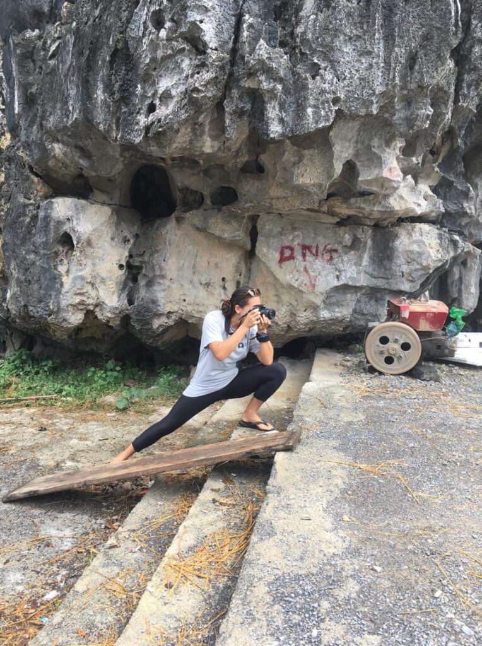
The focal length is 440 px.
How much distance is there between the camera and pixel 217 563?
7.72 feet

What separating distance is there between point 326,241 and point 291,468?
13.7 ft

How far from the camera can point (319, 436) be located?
143 inches

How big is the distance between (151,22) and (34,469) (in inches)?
186

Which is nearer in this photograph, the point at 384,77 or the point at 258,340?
the point at 258,340

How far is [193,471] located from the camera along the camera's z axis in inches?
147

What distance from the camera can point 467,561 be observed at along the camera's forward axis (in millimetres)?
2109

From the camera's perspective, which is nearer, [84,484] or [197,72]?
[84,484]

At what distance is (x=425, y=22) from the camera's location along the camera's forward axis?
4.77m

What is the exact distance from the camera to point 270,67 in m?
4.47

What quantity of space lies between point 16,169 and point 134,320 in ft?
9.27

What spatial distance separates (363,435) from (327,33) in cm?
408

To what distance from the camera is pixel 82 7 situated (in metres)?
5.15

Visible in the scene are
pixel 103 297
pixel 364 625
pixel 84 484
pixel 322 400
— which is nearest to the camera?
pixel 364 625

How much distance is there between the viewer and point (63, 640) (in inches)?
82.3

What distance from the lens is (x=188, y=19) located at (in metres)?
4.39

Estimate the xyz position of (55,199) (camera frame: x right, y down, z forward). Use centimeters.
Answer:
(-258, -171, 610)

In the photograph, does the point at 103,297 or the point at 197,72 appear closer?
the point at 197,72

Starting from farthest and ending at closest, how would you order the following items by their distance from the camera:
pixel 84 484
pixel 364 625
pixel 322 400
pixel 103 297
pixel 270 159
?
pixel 103 297, pixel 270 159, pixel 322 400, pixel 84 484, pixel 364 625

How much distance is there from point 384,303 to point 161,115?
4222 mm

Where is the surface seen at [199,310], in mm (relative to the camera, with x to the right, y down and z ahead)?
(-639, -200, 6789)

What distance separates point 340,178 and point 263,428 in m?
3.47

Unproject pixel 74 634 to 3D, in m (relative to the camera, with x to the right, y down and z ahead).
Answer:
(-0.81, 1.51, 2.13)
